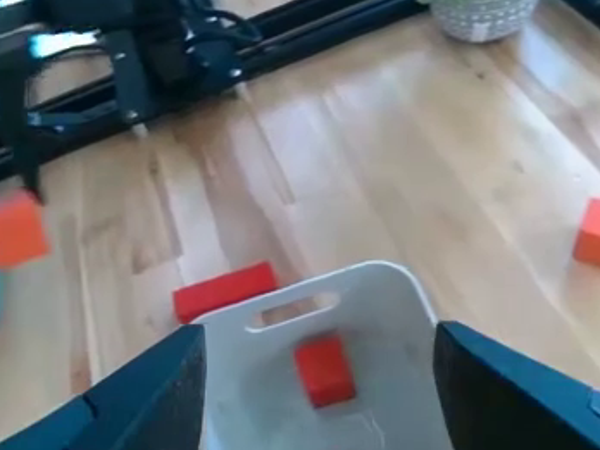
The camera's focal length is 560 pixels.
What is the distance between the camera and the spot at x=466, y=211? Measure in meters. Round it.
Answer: 0.42
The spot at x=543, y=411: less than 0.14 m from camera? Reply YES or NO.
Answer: YES.
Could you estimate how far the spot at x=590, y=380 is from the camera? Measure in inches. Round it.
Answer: 13
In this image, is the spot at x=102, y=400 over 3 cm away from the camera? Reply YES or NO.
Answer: YES.
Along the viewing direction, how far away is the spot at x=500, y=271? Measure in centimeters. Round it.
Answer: 38
